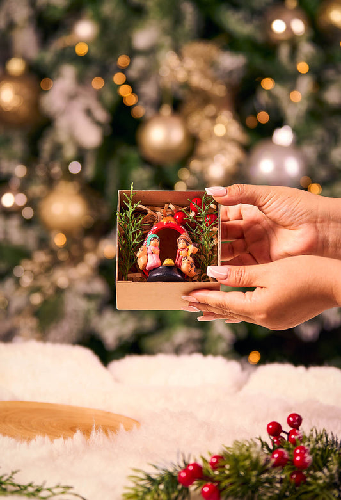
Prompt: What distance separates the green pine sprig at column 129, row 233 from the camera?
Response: 0.760 meters

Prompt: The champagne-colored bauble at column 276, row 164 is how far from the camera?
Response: 0.927 meters

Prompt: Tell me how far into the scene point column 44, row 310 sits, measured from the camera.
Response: 1.031 meters

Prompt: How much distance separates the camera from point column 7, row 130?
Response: 1.024 meters

